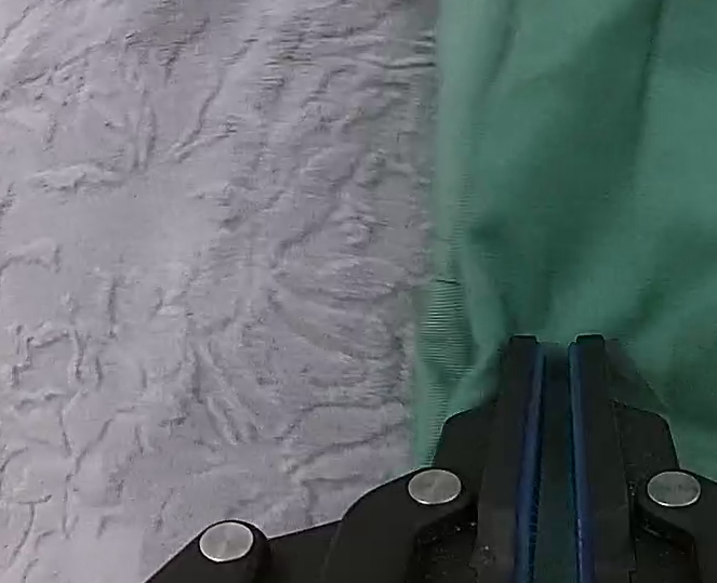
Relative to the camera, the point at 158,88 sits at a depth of 16.2 centimeters.
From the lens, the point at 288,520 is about 13.9 centimeters away.
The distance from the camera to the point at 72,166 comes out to 16.4 centimeters.
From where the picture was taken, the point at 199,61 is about 16.1 centimeters away.
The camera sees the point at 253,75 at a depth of 15.7 centimeters.
